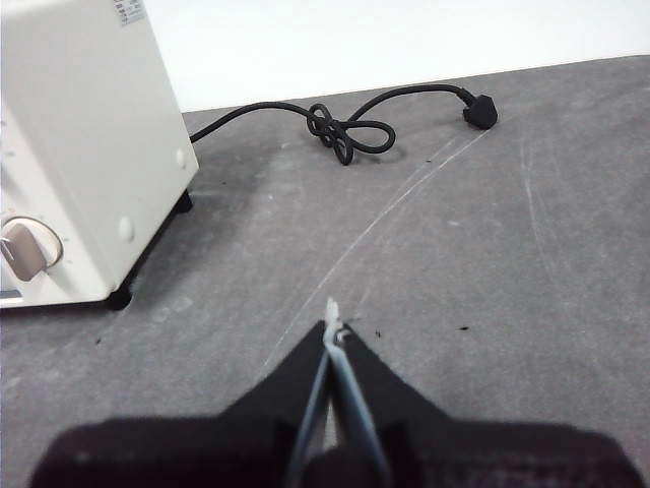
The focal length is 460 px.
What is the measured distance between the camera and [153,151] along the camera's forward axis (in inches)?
15.05

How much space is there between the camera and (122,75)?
342mm

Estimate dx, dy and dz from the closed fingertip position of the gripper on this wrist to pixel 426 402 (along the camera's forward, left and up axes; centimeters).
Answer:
(-4.8, -1.8, -0.4)

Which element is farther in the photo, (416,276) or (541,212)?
(541,212)

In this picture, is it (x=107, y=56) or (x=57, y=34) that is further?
(x=107, y=56)

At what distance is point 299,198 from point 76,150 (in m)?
0.21

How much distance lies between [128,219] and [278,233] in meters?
0.12

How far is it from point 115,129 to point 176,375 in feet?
0.58

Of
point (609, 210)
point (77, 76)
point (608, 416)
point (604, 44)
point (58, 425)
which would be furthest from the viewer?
point (604, 44)

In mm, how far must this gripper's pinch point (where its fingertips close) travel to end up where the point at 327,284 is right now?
202

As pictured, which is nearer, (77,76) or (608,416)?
(608,416)

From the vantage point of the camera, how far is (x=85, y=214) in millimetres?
290

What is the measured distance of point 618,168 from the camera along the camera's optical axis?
40.9 centimetres

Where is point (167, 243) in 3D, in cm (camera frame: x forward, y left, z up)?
(41.6, 15.0, -0.1)

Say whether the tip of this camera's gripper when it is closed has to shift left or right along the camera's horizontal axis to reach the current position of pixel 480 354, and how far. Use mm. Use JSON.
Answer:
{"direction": "right", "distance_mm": 85}

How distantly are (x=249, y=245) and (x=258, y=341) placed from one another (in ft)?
0.38

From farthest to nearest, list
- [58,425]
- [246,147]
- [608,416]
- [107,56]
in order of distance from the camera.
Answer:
[246,147] → [107,56] → [58,425] → [608,416]

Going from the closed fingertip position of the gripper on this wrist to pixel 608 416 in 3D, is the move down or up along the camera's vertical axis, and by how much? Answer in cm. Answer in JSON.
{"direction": "down", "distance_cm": 5.8}

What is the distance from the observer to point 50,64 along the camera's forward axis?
0.27 meters

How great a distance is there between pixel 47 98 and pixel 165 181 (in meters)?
0.14

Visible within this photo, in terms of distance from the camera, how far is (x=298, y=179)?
0.49 meters

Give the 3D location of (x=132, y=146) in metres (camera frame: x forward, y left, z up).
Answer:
(0.349, 0.152, 0.073)

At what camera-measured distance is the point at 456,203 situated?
0.40 meters

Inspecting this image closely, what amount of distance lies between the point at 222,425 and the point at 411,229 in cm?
33.4

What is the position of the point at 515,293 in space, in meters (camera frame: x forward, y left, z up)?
(0.299, -0.119, -0.033)

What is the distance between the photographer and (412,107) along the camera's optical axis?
61.6 cm

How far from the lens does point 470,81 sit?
67.0cm
